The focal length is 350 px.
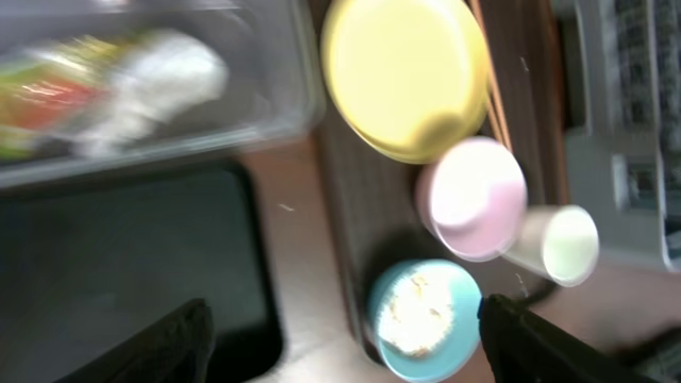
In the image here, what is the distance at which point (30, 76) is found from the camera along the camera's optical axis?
23.2cm

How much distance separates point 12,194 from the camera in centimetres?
25.4

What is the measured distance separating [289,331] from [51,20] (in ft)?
1.058

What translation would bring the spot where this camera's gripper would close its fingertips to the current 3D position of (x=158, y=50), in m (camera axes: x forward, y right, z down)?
(0.143, -0.127, -0.132)

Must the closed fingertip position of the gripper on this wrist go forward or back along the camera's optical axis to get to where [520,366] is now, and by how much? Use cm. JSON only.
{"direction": "back", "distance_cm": 2.5}

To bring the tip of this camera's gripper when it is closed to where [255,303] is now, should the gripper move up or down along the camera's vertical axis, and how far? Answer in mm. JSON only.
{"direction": "down", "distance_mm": 70}

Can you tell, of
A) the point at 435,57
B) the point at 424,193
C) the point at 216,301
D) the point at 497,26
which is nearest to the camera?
the point at 216,301

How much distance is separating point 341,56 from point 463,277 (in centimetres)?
25.6

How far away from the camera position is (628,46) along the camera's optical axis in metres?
0.366

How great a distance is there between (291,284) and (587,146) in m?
0.390

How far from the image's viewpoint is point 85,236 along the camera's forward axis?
0.893ft

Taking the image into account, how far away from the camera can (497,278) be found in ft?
1.380

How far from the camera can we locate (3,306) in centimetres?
25.7

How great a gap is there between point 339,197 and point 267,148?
0.085 metres

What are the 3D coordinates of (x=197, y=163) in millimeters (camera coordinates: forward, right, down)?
(297, -125, -25)

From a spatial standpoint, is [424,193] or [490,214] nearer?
[424,193]

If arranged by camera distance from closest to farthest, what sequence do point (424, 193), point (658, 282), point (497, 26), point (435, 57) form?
point (424, 193) → point (435, 57) → point (497, 26) → point (658, 282)

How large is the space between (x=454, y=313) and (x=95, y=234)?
0.351 meters

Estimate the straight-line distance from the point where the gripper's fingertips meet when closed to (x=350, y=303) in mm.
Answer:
272

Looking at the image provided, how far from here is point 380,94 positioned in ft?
1.151

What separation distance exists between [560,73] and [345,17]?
0.979ft

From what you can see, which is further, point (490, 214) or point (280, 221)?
point (490, 214)

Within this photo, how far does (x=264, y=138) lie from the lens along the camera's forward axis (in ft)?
1.036

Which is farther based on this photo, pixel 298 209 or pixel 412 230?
pixel 412 230

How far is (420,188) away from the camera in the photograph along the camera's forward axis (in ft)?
1.184

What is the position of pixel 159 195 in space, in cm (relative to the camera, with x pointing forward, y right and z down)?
(28.9, -15.4, 0.2)

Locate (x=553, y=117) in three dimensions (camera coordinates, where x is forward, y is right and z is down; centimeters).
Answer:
(43.7, 26.8, -9.5)
